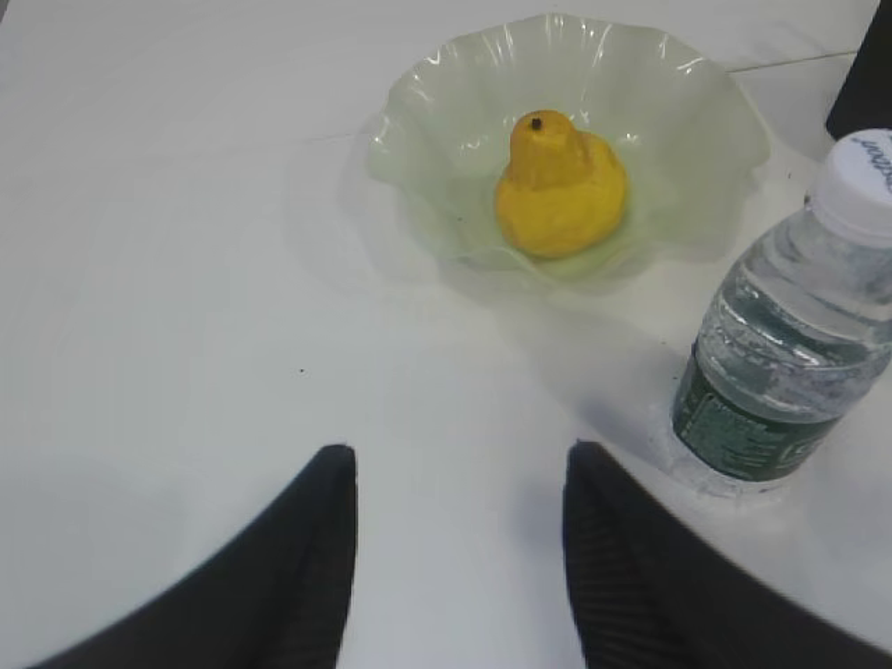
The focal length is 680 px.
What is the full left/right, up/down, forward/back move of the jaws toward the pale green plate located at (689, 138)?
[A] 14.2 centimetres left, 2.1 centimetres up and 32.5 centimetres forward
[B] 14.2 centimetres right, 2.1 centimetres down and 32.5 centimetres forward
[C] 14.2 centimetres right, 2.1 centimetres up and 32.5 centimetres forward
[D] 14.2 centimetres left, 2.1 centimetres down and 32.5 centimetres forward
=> C
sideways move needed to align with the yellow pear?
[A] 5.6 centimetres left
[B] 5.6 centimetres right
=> B
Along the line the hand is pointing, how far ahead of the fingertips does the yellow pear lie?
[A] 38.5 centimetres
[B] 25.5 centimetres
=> B
